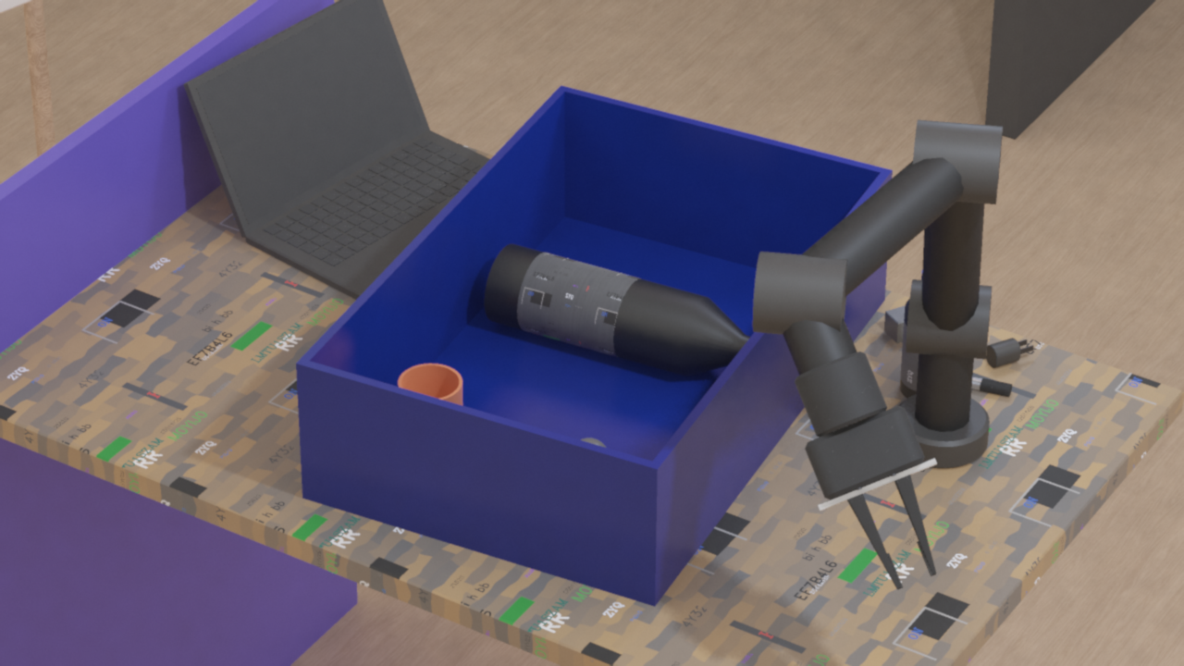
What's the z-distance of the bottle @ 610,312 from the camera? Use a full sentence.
Seen from the camera, the bottle @ 610,312 lies at a depth of 13.3 feet.
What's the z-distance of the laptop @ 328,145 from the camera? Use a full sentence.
Seen from the camera, the laptop @ 328,145 lies at a depth of 14.4 feet.
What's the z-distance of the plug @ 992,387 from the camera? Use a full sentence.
Seen from the camera, the plug @ 992,387 lies at a depth of 13.3 feet.
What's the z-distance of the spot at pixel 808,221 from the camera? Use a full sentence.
Seen from the camera, the spot at pixel 808,221 lies at a depth of 13.8 feet.
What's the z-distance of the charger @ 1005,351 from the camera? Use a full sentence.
Seen from the camera, the charger @ 1005,351 lies at a depth of 13.5 feet.
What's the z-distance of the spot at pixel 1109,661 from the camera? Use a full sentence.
Seen from the camera, the spot at pixel 1109,661 lies at a depth of 16.2 feet.
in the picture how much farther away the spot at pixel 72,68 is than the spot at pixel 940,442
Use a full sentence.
From the camera, the spot at pixel 72,68 is more distant than the spot at pixel 940,442 by 7.2 feet.
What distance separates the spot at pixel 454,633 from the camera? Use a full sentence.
The spot at pixel 454,633 has a depth from the camera of 16.3 feet.
